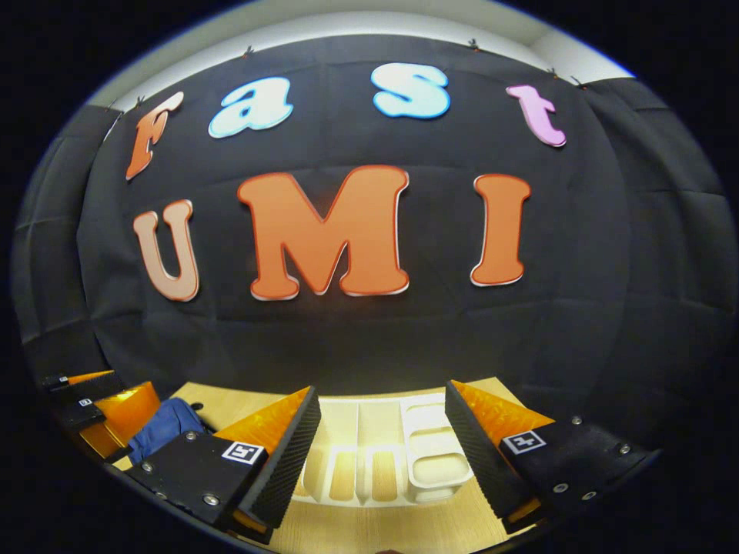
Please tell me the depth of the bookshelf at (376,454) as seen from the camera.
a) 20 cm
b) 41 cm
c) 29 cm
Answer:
b
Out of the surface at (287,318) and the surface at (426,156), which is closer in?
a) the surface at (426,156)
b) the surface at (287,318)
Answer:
a
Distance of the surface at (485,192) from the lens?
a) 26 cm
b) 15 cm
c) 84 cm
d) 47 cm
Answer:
d
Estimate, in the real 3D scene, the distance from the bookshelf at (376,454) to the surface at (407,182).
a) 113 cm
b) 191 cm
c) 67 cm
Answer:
c
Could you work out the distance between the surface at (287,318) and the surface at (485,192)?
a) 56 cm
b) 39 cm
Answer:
a
